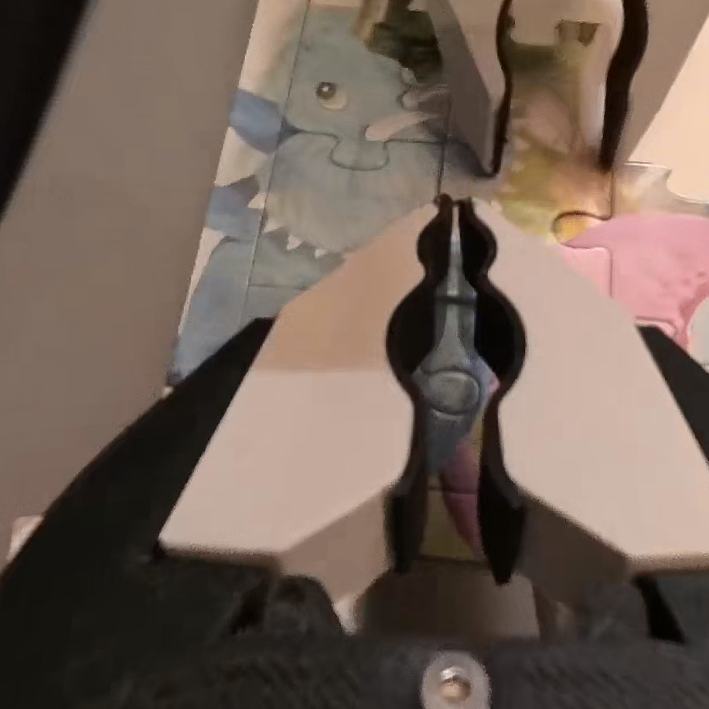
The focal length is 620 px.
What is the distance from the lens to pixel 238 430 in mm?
83

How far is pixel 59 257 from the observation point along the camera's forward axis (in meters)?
0.18

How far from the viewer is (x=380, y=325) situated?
95 millimetres

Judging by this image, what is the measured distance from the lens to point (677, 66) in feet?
0.42

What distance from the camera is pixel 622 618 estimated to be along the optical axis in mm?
59

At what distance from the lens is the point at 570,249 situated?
157 mm

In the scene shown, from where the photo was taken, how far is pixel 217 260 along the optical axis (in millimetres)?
172

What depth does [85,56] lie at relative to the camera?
19.1 centimetres
